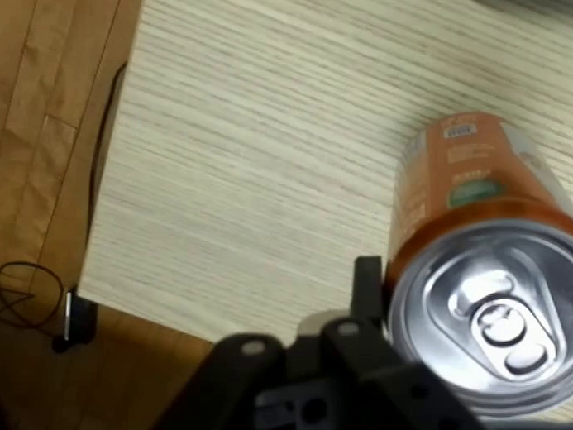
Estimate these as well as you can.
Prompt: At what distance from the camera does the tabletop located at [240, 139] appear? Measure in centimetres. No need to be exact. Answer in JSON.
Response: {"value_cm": 26}

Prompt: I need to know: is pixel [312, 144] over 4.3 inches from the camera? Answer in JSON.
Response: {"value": true}

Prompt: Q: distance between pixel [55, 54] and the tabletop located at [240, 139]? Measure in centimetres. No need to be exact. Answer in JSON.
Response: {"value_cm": 89}

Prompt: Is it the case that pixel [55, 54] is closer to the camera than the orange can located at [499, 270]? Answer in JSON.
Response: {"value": false}

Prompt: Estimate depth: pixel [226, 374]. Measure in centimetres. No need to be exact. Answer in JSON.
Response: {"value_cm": 11}

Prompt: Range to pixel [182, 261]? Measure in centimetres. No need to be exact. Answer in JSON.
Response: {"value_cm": 29}

